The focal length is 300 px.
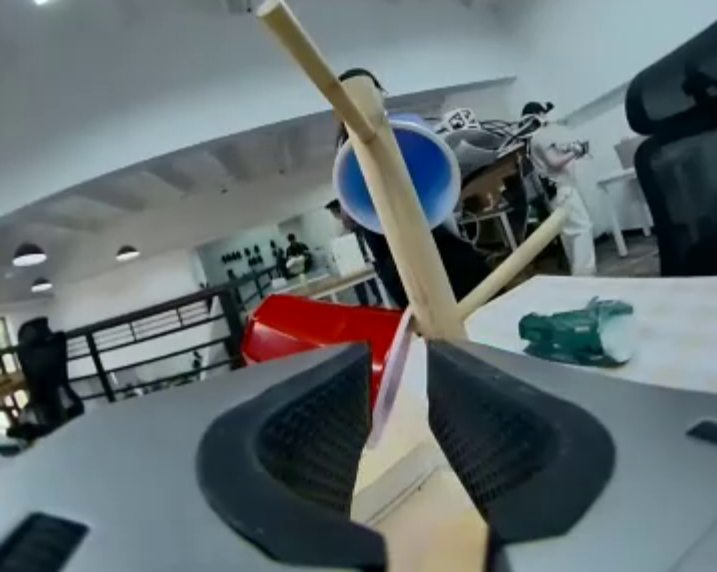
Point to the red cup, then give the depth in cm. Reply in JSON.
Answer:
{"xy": [317, 331], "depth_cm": 15.6}

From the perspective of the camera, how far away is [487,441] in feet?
0.274

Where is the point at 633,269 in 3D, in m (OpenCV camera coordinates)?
(2.379, 0.006, 2.080)

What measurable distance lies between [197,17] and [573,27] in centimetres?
393.9

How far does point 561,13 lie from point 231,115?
3.591 meters

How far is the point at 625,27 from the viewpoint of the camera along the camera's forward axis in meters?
1.449

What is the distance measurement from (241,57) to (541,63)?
333.2 centimetres

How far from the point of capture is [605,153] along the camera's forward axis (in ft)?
7.881

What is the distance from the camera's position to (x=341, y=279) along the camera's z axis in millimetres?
2503

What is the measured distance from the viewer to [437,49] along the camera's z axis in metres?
2.532

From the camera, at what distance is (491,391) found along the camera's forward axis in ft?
0.258

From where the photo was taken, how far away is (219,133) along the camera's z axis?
2.309m

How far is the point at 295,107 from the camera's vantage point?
2390 millimetres

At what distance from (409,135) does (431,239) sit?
2.28 inches

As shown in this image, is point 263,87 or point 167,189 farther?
point 167,189

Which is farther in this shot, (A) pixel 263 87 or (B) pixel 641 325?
(A) pixel 263 87

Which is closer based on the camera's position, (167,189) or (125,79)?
(125,79)

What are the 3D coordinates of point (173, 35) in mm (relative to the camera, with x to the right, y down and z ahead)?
(-1888, -2225, 2035)
